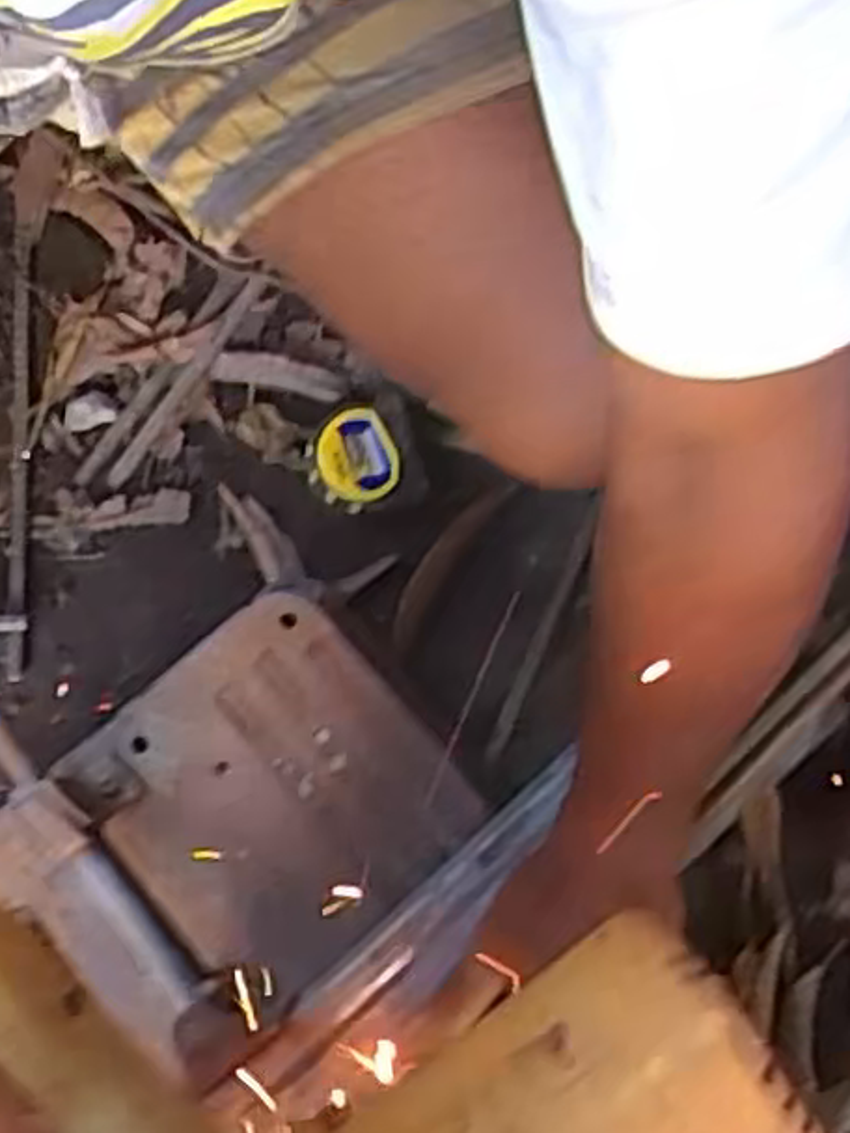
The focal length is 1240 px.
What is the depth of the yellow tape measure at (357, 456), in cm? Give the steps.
Opposite edges: (357, 406), (357, 506)
Physical size ≈ 6.3 cm
Apparent size = 506 − 406 = 100 px
Depth = focal length × physical size / apparent size = 1240 × 6.3 / 100 = 78.1 cm
